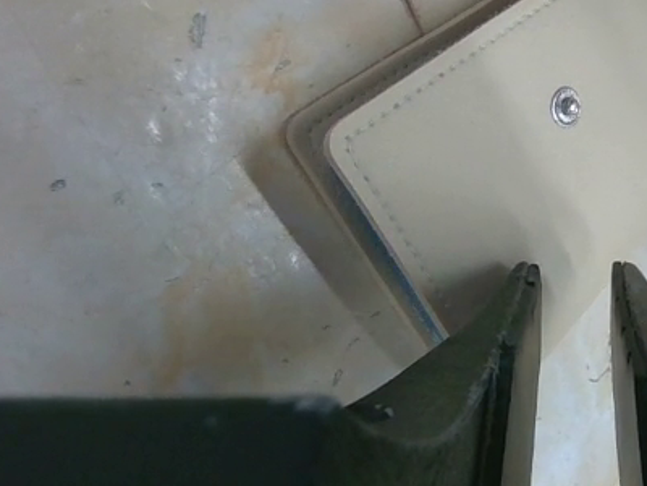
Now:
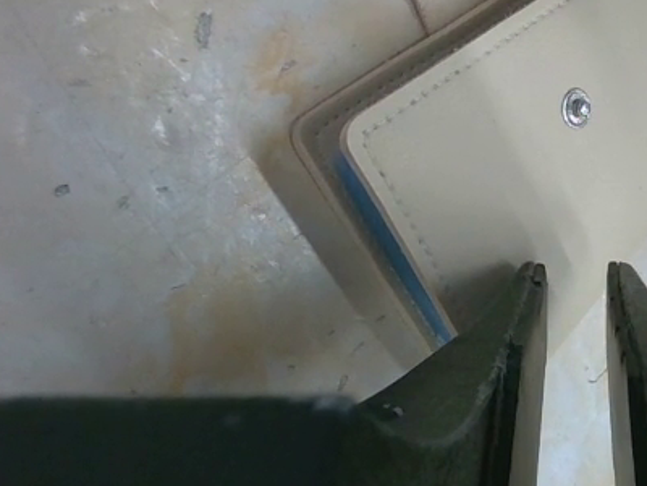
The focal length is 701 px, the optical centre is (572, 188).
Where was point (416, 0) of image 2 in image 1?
[410, 0]
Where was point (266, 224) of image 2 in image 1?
[260, 220]
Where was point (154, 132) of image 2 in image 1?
[148, 129]
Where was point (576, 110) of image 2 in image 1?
[566, 109]
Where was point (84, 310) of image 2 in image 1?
[79, 301]
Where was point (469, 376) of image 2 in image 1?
on the gripper
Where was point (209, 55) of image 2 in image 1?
[203, 55]
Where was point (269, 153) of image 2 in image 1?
[262, 150]
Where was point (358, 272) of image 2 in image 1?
[352, 268]
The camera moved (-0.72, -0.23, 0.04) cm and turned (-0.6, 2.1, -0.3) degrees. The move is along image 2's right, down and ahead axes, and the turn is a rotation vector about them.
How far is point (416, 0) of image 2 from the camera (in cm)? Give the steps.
In image 1: (410, 0)
Lens distortion: small
Corrected for the turn = (410, 0) rotated by (0.6, -2.1, 0.3) degrees = (383, -11)
Parallax in x = 383 − 416 = -33 px
Pixels from centre = 383 − 572 = -189 px
Depth = (focal length × move right − pixels from centre × move ahead) ÷ parallax = (701 × (-0.72) − (-189) × 0.04) ÷ (-33) = (-504.72 − (-7.56)) ÷ (-33) = -497.16 ÷ (-33) = 15.1 cm
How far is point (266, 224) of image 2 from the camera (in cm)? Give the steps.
In image 1: (260, 220)
Lens distortion: small
Corrected for the turn = (260, 220) rotated by (0.6, -2.1, 0.3) degrees = (229, 211)
Parallax in x = 229 − 266 = -37 px
Pixels from centre = 229 − 572 = -343 px
Depth = (focal length × move right − pixels from centre × move ahead) ÷ parallax = (701 × (-0.72) − (-343) × 0.04) ÷ (-37) = (-504.72 − (-13.72)) ÷ (-37) = -491 ÷ (-37) = 13.3 cm
